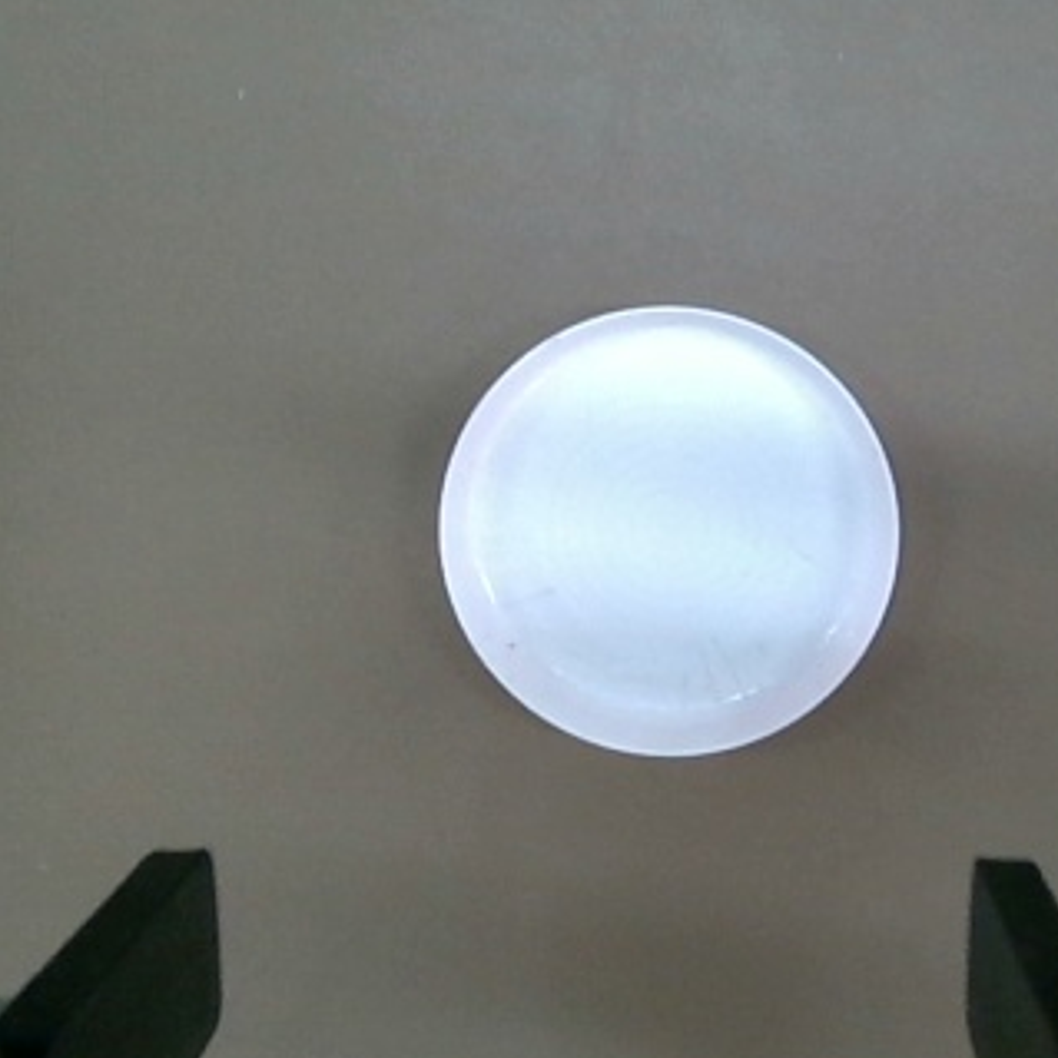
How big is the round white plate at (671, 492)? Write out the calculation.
True size ≈ 18.4 cm
Edge pixels: (442, 532), (897, 532)
Size in pixels = 897 − 442 = 455 px
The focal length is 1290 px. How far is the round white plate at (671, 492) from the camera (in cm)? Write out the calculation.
Distance = focal length × true size ÷ size in pixels = 1290 × 18.4 ÷ 455 = 52.2 cm
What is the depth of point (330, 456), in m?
0.538
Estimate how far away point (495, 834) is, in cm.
55.9
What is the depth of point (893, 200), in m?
0.514
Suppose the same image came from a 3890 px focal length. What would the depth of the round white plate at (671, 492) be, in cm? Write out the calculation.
Distance = focal length × true size ÷ size in pixels = 3890 × 18.4 ÷ 455 = 157.3 cm
